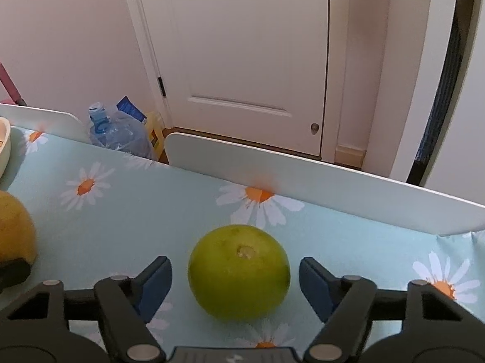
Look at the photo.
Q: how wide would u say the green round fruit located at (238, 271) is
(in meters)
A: 0.046 meters
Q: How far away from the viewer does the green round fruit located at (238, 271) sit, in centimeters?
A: 12.2 centimeters, roughly.
